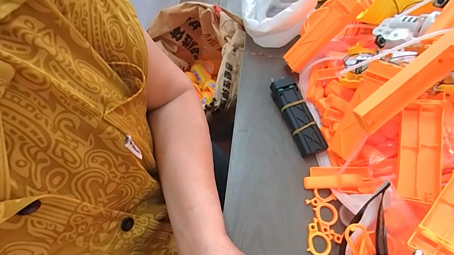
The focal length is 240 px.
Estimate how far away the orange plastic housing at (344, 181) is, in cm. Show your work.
Endpoints: (303, 180), (386, 180)
True size ≈ 9.4 cm
Size in pixels = 386 - 303 = 83 px
Depth = focal length · true size / size in pixels = 240 · 9.4 / 83 = 27.2 cm
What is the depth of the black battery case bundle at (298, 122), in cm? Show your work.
Endpoints: (278, 79), (316, 153)
True size ≈ 11.1 cm
Size in pixels = √((316 - 278)² + (153 - 79)²) = 83 px
Depth = focal length · true size / size in pixels = 240 · 11.1 / 83 = 32.1 cm
